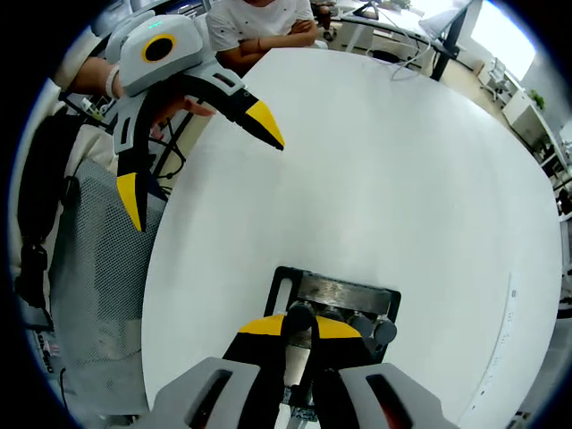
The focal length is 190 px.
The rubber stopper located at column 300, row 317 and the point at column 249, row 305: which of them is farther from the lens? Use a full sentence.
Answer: When the rubber stopper located at column 300, row 317 and the point at column 249, row 305 are compared by camera distance, the farther is the point at column 249, row 305.
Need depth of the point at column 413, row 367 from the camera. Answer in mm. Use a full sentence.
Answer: In camera coordinates, the point at column 413, row 367 has a depth of 147 millimetres.
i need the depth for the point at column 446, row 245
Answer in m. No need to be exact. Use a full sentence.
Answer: Seen from the camera, the point at column 446, row 245 lies at a depth of 0.18 metres.
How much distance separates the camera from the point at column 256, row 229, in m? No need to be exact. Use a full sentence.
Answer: The camera is separated from the point at column 256, row 229 by 0.21 metres.
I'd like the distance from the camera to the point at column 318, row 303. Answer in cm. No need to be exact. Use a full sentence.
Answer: Relative to the camera, the point at column 318, row 303 sits at a depth of 14 centimetres.
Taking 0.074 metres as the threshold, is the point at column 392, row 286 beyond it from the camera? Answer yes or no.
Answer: yes
